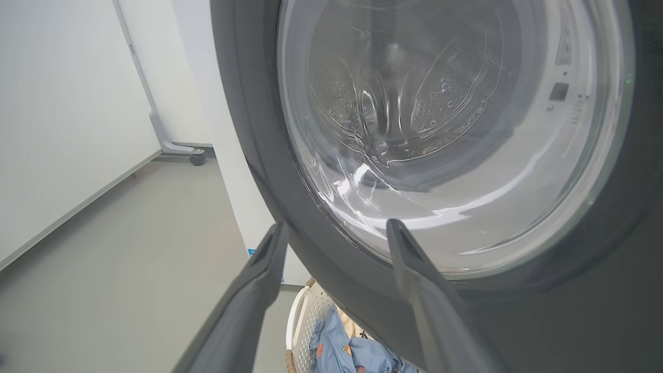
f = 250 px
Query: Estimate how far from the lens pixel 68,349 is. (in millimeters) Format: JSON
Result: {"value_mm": 433}
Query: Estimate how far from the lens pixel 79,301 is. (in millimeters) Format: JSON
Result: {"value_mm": 509}
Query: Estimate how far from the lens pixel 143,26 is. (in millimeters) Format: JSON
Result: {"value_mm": 756}
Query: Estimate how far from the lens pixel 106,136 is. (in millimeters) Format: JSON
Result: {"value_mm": 761}
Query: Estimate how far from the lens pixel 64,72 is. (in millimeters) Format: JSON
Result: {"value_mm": 619}
